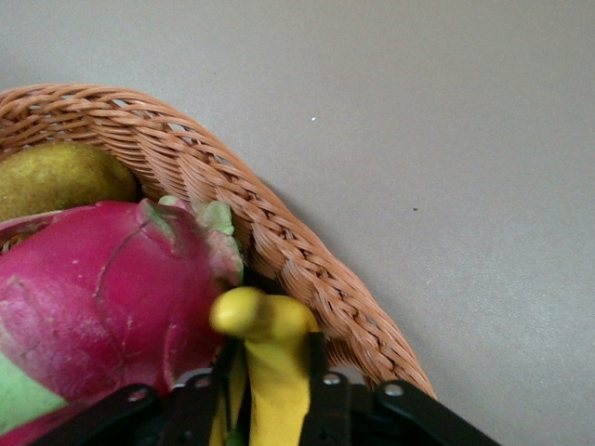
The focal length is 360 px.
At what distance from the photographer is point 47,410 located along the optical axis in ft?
0.372

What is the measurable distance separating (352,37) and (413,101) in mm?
57

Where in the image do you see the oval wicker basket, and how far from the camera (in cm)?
[279, 242], 15.7 cm

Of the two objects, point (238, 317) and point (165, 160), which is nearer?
point (238, 317)

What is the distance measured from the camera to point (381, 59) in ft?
0.736

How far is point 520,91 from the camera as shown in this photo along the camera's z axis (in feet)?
0.693

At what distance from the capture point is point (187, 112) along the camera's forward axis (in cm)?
23.9

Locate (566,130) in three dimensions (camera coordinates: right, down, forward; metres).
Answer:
(0.154, -0.054, 0.206)

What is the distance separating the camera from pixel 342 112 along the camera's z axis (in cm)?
22.5

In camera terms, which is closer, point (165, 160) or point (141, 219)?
point (141, 219)

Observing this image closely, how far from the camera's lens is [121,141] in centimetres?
18.9

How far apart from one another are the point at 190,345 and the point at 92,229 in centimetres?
5.9

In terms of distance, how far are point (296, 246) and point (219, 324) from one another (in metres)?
0.047

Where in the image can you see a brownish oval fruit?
(55, 177)

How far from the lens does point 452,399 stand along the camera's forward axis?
0.663ft

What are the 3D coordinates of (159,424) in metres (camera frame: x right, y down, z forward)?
(-0.042, 0.059, 0.106)

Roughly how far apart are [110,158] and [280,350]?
0.441ft

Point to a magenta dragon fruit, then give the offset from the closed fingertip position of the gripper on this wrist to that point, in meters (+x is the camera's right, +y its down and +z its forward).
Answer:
(93, 298), offset (-0.062, -0.034, -0.038)

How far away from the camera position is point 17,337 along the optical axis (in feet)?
0.380

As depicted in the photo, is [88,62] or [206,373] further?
[88,62]

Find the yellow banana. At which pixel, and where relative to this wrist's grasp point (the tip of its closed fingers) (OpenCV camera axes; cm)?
(270,348), offset (-0.1, -1.0, -2.0)
